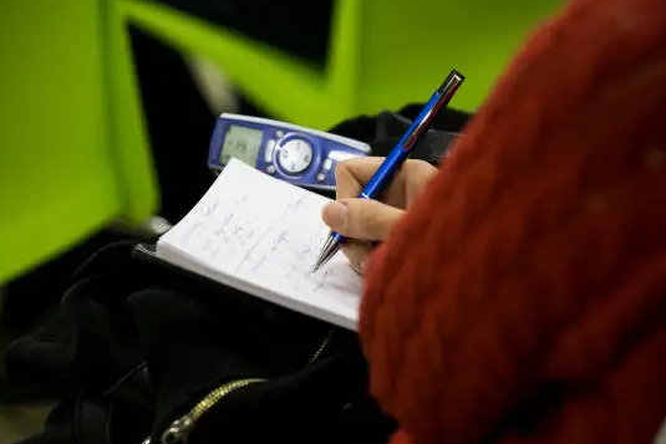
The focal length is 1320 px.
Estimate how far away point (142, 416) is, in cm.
72.6
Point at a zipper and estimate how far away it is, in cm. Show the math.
Pixel: (211, 401)
Edge pixels: (161, 439), (333, 331)
Apparent size = sqrt((333 - 161)^2 + (439 - 331)^2) = 203 px
Real size ≈ 10.3 cm
Depth = focal length * real size / apparent size = 1320 * 10.3 / 203 = 67.0 cm
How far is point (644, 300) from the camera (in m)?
0.477
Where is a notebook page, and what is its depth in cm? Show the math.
Pixel: (265, 244)
Edge pixels: (196, 207), (357, 296)
Apparent size = sqrt((357 - 196)^2 + (296 - 207)^2) = 184 px
Real size ≈ 10.5 cm
Depth = focal length * real size / apparent size = 1320 * 10.5 / 184 = 75.3 cm
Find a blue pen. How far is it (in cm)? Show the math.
Pixel: (397, 157)
Edge pixels: (313, 271), (457, 72)
Apparent size = sqrt((457 - 313)^2 + (271 - 72)^2) = 246 px
Real size ≈ 14.0 cm
Depth = focal length * real size / apparent size = 1320 * 14.0 / 246 = 75.1 cm
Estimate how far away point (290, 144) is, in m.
0.868
